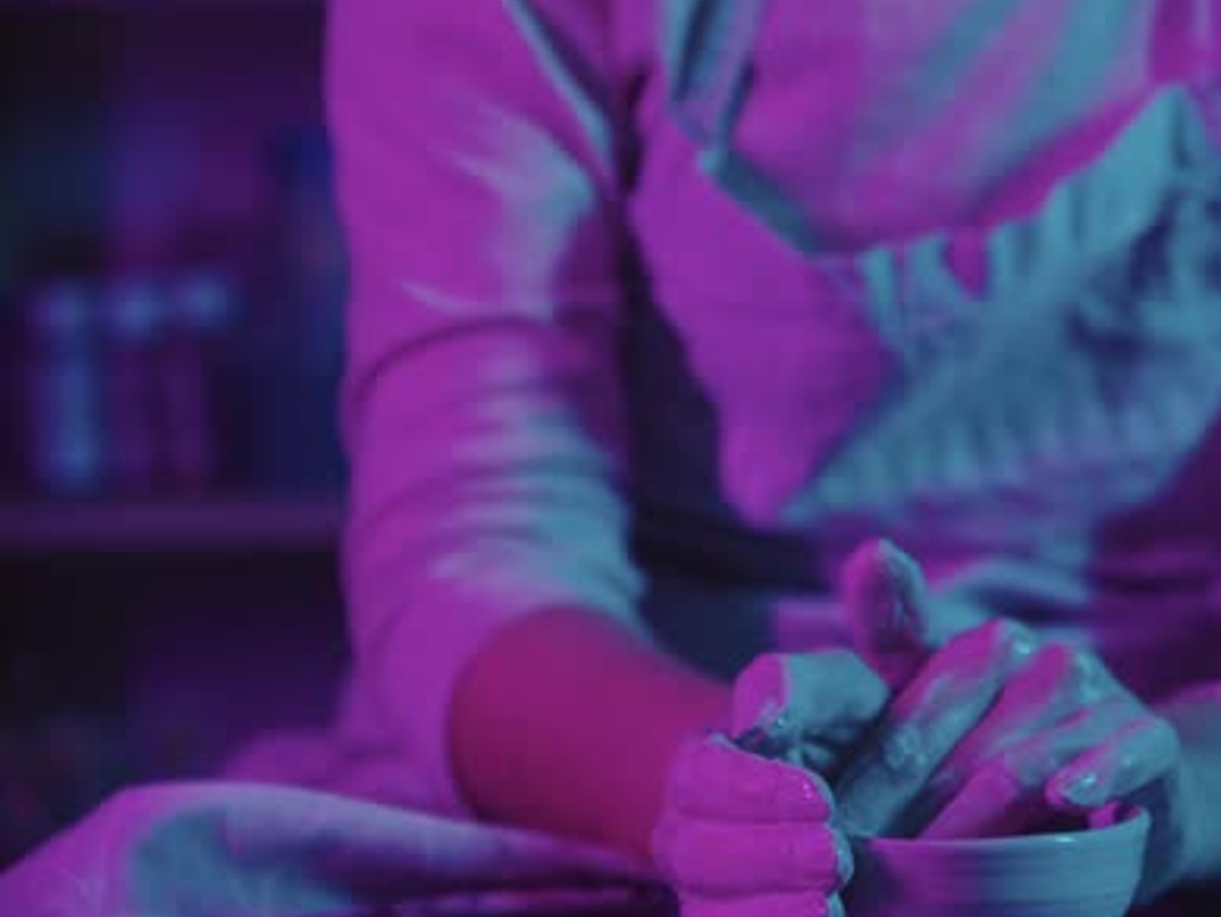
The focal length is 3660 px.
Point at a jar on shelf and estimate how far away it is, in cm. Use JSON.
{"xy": [64, 390], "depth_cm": 244.7}
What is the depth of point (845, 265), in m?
1.509
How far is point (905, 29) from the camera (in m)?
1.536
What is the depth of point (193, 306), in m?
2.469
